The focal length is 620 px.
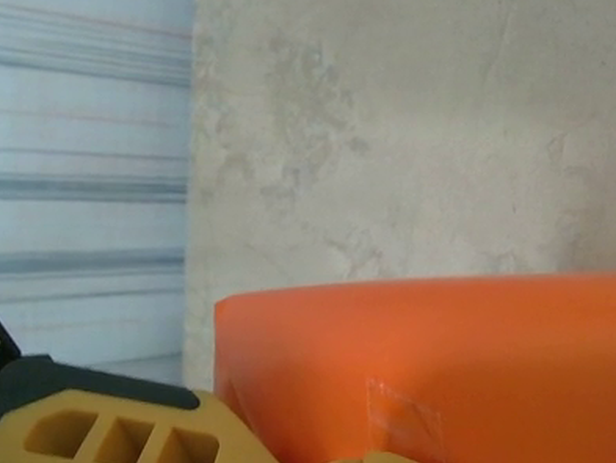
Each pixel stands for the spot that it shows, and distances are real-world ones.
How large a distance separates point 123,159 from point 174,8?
0.15 m

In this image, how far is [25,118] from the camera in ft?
1.87

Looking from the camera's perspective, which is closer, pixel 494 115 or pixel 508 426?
pixel 508 426

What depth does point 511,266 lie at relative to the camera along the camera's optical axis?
0.27 m

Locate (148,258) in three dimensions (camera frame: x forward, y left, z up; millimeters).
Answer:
(645, 162, -28)

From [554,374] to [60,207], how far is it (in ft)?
1.93

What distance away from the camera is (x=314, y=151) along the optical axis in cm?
40.5

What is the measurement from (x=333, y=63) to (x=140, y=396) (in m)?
0.30

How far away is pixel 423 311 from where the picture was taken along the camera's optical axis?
3.71 inches

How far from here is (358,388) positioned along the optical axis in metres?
0.10

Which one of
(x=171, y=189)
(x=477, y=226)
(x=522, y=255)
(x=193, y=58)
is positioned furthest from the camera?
(x=171, y=189)

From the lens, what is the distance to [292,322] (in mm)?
126

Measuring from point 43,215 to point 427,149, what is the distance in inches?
16.24

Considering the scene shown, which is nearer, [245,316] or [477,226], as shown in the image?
[245,316]

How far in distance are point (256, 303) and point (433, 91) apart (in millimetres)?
200

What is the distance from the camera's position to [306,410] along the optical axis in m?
0.12

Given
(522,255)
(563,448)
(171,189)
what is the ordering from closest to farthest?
(563,448), (522,255), (171,189)

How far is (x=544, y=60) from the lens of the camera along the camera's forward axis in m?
0.25

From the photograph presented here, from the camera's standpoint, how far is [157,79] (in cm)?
61.8

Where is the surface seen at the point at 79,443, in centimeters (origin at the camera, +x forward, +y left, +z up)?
(11.9, 4.3, -4.0)

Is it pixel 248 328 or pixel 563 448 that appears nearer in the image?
pixel 563 448

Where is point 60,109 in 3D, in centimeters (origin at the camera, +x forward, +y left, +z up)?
(58.1, 22.2, 10.9)
